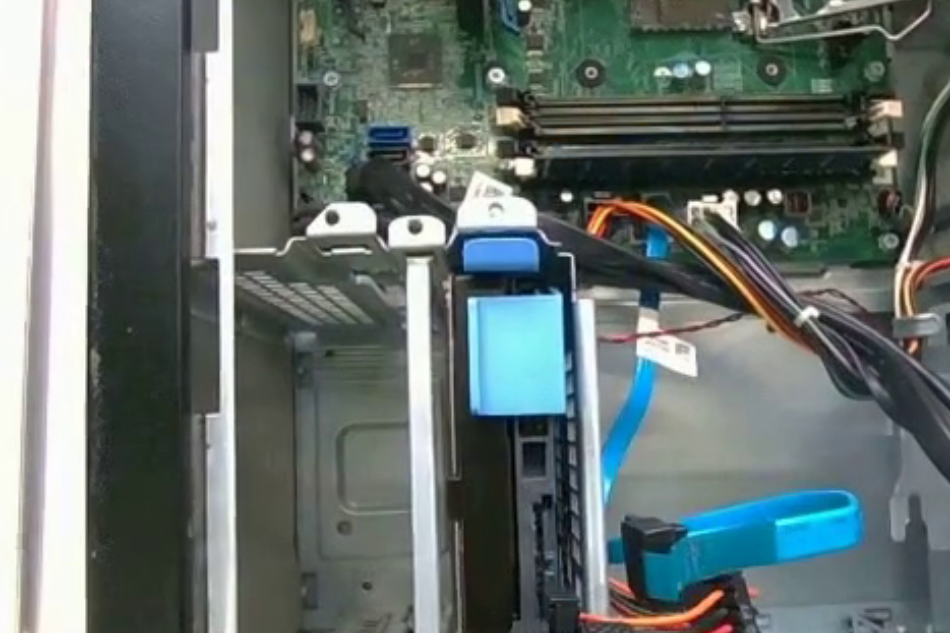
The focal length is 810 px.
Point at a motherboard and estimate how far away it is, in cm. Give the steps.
Pixel: (536, 23)
Edges: (298, 56), (887, 56)
Size in pixels = 887 − 298 = 589 px
True size ≈ 24.4 cm
Depth = focal length × true size / size in pixels = 810 × 24.4 / 589 = 33.6 cm
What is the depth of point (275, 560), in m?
0.279
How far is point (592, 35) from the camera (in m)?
0.334
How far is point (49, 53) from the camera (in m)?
0.343
